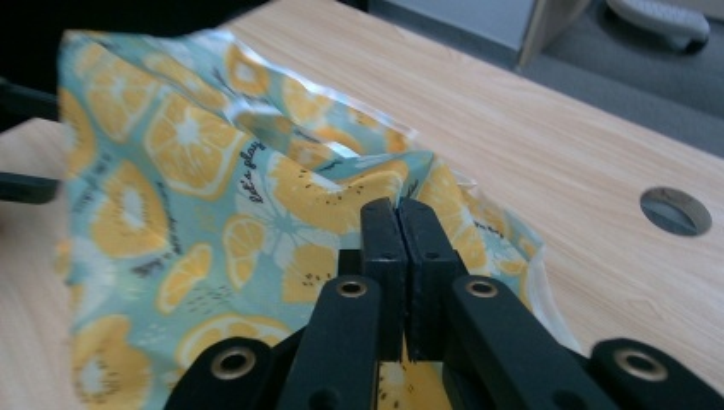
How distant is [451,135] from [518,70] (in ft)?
3.94

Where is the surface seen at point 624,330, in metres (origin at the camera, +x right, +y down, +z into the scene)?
(0.172, 0.083, 0.241)

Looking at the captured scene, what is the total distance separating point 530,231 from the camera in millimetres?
287

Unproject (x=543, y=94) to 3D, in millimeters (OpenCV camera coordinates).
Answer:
(191, -115, 386)

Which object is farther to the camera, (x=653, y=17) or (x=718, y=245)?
(x=653, y=17)

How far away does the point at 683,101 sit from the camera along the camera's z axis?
1.22 m

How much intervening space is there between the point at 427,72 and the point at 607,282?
277 mm

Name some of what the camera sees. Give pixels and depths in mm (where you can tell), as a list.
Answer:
- cloth (256, 197)
- table (547, 146): 343 mm

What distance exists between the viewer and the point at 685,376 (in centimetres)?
5.1

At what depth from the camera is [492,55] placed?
1380 millimetres

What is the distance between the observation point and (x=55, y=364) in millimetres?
245

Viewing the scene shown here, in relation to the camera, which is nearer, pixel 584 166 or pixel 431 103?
pixel 584 166

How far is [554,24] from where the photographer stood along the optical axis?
1.40 metres

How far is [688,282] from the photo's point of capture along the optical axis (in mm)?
259

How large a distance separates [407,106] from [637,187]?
0.22m

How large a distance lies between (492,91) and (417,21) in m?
1.20

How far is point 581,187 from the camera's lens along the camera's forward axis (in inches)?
12.31

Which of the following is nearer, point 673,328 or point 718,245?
point 673,328
